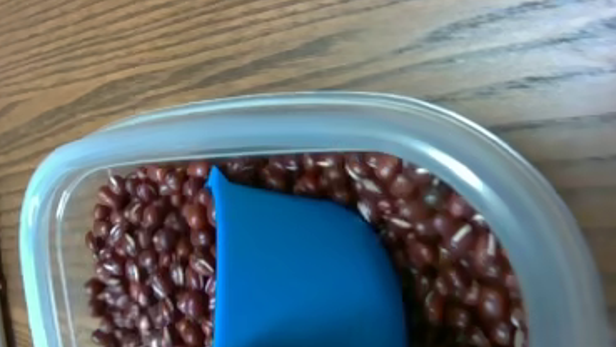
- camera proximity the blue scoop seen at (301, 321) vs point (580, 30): The blue scoop seen at (301, 321)
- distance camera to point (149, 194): 15.5 cm
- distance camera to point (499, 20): 15.8 cm
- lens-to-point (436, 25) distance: 16.7 cm
